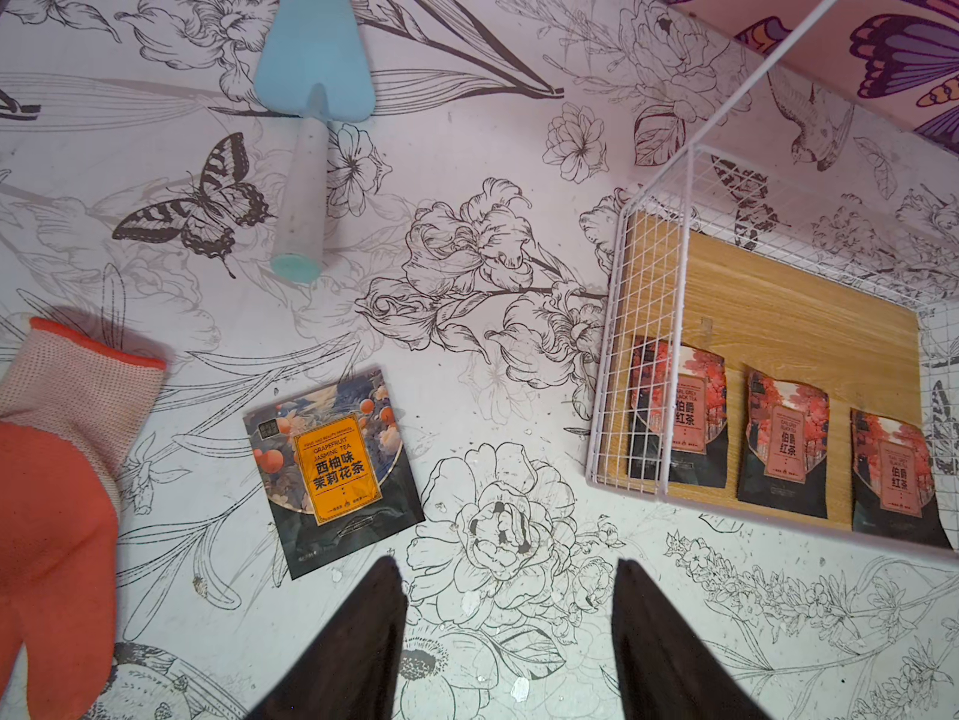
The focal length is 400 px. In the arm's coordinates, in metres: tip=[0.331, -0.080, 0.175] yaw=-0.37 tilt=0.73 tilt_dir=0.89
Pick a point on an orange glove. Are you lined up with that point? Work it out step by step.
Orange glove: pixel (39, 458)
Spot straight below the gripper: (440, 499)
Gap right in the image ≈ -0.196 m
Gap up in the image ≈ 0.025 m
Image right, in the arm's axes = (cos(yaw), sin(yaw)) = (cos(-0.37), sin(-0.37)) = (0.932, -0.362)
Image up, in the arm's axes = (-sin(yaw), cos(yaw)) = (0.362, 0.932)
Move = gap right × image right + gap up × image up = -0.196 × (0.932, -0.362) + 0.025 × (0.362, 0.932) = (-0.174, 0.094) m
New position = tip + move = (0.331, -0.080) + (-0.174, 0.094) = (0.157, 0.014) m
Distance to move = √((-0.174)² + 0.094²) = 0.198 m
Lined up (within 0.02 m)? 0.198 ≥ 0.02, so no
